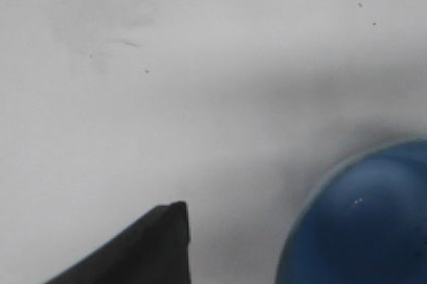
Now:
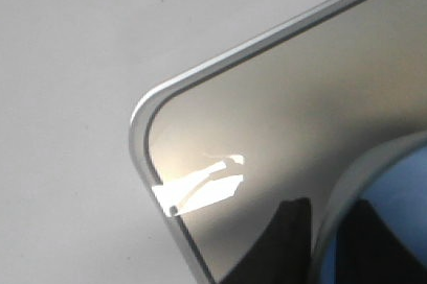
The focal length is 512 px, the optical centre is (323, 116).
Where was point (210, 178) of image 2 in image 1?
out of view
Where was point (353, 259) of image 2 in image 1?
on the gripper
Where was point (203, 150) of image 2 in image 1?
out of view
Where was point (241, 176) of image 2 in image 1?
out of view
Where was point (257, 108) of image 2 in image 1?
out of view
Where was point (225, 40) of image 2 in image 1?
out of view
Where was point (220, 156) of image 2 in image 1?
out of view
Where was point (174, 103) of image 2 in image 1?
out of view
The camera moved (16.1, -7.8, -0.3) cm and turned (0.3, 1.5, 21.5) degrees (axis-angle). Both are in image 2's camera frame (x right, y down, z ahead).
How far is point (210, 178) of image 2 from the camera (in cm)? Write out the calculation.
In image 1: out of view, so can't triangulate
Depth ≈ 18.3 cm
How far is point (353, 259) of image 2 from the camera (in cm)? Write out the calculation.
In image 1: it moves with the camera, so can't triangulate
Depth ≈ 9.0 cm
